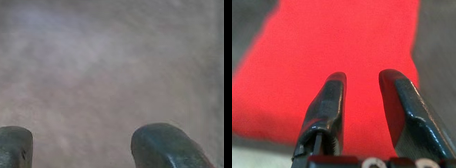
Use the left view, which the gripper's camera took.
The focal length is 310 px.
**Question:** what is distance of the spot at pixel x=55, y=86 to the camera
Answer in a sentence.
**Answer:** In camera coordinates, the spot at pixel x=55, y=86 has a depth of 43.2 centimeters.

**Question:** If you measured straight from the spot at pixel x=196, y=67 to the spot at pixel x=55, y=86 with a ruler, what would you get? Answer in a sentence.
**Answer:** In the real scene, the spot at pixel x=196, y=67 and the spot at pixel x=55, y=86 are separated by 18.4 centimeters, point to point.

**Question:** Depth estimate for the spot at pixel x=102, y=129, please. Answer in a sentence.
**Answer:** Looking through the camera, the spot at pixel x=102, y=129 is about 39.2 centimeters away.

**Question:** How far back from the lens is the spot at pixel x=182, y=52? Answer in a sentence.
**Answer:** The camera is separated from the spot at pixel x=182, y=52 by 43.0 centimeters.

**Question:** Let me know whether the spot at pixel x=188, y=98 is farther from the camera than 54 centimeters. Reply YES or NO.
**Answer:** NO

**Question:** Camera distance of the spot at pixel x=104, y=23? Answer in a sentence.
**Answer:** The spot at pixel x=104, y=23 sits 48.4 centimeters from the camera.

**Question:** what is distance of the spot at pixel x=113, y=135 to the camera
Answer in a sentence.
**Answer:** Along the camera's viewing axis, the spot at pixel x=113, y=135 is 38.7 centimeters out.

